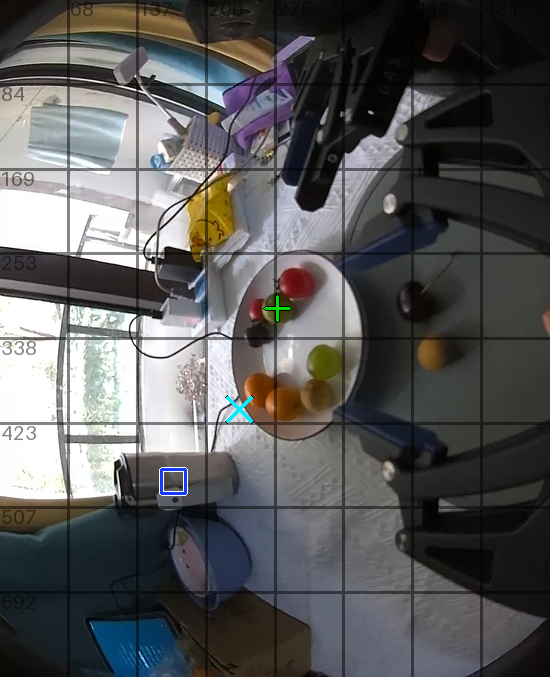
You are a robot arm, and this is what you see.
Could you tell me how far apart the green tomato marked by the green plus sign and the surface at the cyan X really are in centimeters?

About 16.0 cm

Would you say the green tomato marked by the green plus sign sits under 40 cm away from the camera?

Yes

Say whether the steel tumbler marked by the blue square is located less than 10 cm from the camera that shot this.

No

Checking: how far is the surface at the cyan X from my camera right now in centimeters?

About 33.8 cm

